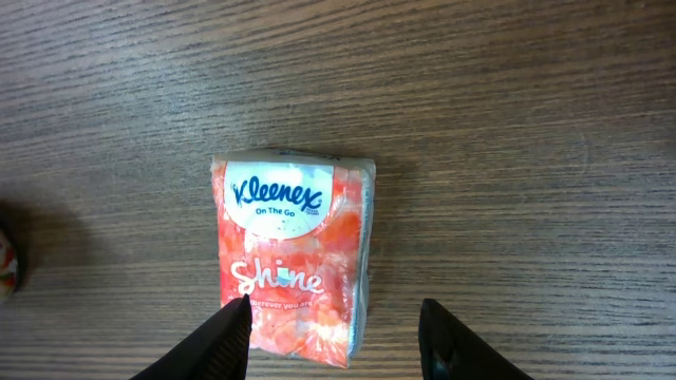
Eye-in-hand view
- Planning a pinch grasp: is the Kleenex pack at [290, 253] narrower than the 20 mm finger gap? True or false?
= False
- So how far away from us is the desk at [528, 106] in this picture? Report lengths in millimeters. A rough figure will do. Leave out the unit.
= 114
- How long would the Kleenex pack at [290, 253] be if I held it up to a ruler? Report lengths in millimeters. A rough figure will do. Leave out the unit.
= 75
